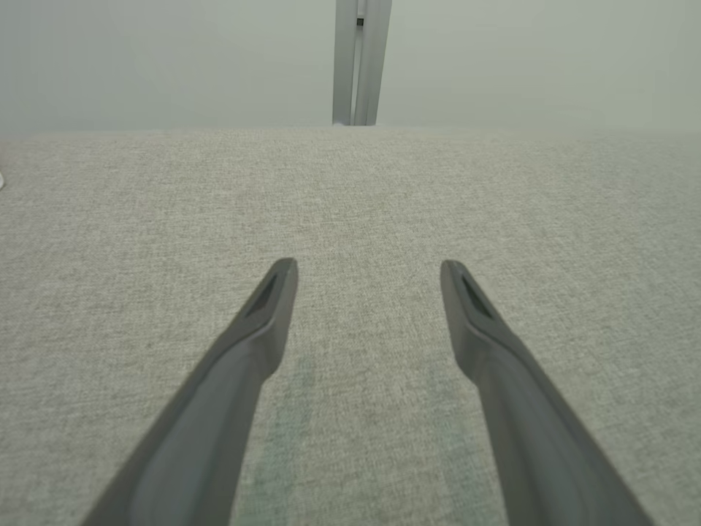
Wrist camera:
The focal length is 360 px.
[request] Point to a grey post.
[reply] (367,61)
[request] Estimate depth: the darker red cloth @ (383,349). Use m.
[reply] not in this picture
